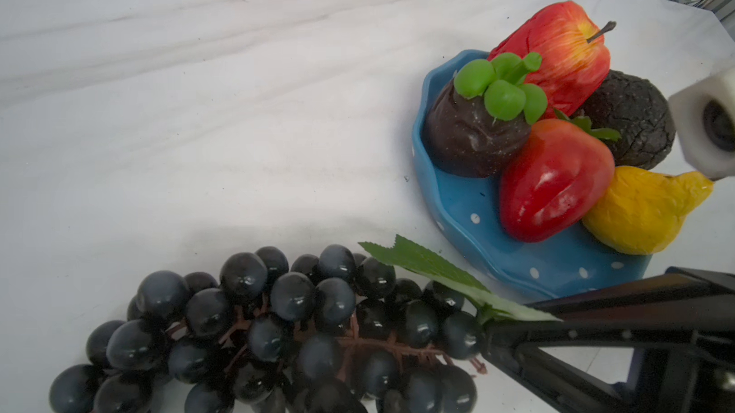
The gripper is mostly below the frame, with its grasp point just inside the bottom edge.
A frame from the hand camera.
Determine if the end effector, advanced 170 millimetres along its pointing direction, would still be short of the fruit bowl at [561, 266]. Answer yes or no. no
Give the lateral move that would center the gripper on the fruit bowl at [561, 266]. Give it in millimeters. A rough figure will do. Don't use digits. one hundred fifty-five millimetres right
